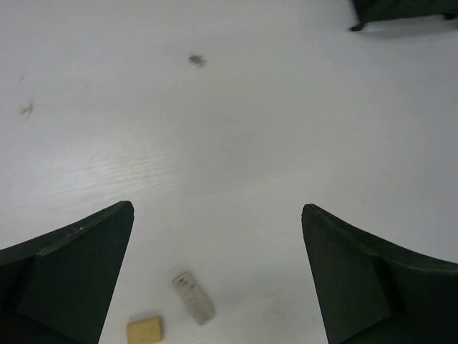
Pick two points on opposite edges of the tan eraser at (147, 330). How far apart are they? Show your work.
Real size ≈ 3.3 cm
Edge pixels: (126, 334), (161, 329)
Size in pixels = √((161 − 126)² + (334 − 329)²) = 35 px
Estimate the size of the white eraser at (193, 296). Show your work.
Real size ≈ 5.7 cm
Edge pixels: (180, 276), (209, 320)
Size in pixels = √((209 − 180)² + (320 − 276)²) = 53 px
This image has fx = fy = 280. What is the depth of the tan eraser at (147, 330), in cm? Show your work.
Distance from the camera = focal length × real size ÷ size in pixels = 280 × 3.3 ÷ 35 = 26.4 cm
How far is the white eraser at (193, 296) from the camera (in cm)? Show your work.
Distance from the camera = focal length × real size ÷ size in pixels = 280 × 5.7 ÷ 53 = 30.1 cm
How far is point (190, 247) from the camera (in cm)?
30.4
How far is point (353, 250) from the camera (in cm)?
9.0
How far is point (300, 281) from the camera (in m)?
0.317
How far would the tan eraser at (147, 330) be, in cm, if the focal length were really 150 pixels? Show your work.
Distance from the camera = focal length × real size ÷ size in pixels = 150 × 3.3 ÷ 35 = 14.1 cm
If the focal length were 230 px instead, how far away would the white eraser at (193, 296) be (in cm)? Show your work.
Distance from the camera = focal length × real size ÷ size in pixels = 230 × 5.7 ÷ 53 = 24.7 cm
